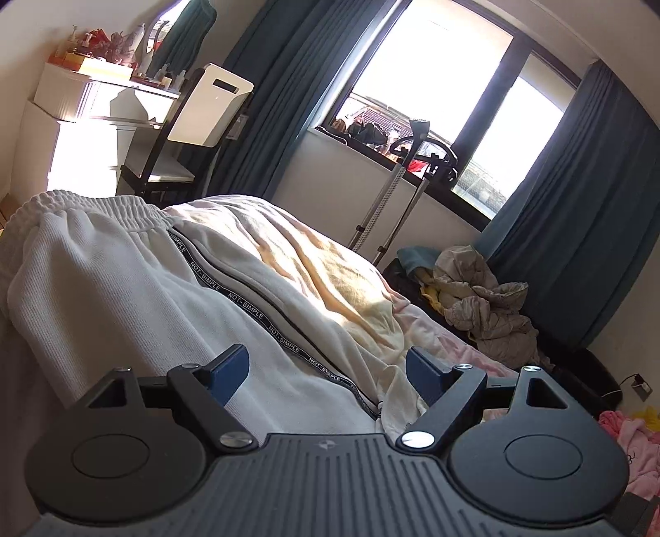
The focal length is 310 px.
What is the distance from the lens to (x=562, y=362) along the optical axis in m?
1.597

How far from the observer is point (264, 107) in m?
1.554

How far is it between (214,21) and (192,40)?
0.494 feet

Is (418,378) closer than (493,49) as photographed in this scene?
Yes

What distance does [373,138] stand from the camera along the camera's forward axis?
1807 millimetres

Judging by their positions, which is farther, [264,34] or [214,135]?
[264,34]

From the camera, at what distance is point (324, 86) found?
145.8 cm

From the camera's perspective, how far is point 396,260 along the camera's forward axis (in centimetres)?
157.5

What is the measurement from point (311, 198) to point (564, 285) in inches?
65.37

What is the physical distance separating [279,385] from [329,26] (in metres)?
1.861

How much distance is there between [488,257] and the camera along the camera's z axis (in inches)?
58.77

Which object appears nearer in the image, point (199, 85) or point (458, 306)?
point (199, 85)

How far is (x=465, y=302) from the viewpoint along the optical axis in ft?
4.027

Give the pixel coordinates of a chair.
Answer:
[206,107]

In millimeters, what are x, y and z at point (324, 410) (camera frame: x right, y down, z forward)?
(-1, 117, 252)

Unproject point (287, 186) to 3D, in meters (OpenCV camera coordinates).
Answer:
(-0.230, -0.524, 1.758)

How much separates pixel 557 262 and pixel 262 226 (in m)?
1.765

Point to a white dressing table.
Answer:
(83, 107)

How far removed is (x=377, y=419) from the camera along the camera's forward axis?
286 mm
